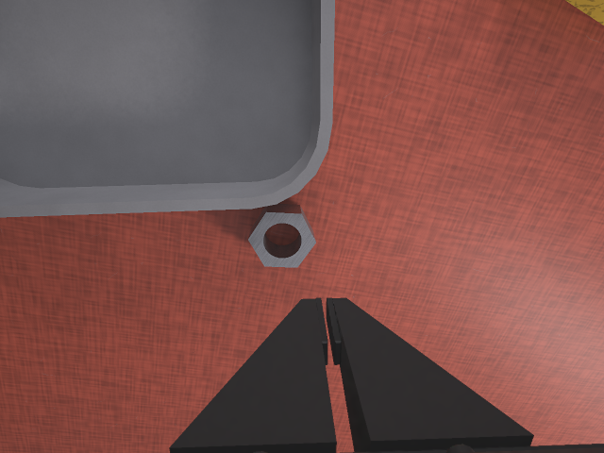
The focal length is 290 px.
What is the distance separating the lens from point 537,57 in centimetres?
17.5

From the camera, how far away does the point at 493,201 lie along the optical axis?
208 millimetres

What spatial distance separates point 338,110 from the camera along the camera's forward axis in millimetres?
179

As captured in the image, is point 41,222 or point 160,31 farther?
point 41,222

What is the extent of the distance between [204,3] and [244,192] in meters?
0.102

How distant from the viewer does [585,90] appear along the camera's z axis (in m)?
0.184

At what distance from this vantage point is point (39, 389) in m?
0.244

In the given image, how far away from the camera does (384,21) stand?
0.536ft

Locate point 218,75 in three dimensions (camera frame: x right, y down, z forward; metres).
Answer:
(-0.048, -0.087, 0.165)

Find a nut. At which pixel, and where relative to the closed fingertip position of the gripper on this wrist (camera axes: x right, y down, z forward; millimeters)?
[287, 251], offset (-19, -15, 86)

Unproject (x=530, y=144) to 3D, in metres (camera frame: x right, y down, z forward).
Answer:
(0.155, -0.055, 0.194)

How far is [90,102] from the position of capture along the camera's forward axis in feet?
0.545

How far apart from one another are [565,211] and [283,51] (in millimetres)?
232

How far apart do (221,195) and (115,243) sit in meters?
0.102

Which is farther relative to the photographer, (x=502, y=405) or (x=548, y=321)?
(x=502, y=405)

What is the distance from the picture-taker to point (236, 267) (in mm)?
214

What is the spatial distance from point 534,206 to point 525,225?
15 millimetres

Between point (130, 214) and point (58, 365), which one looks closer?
point (130, 214)
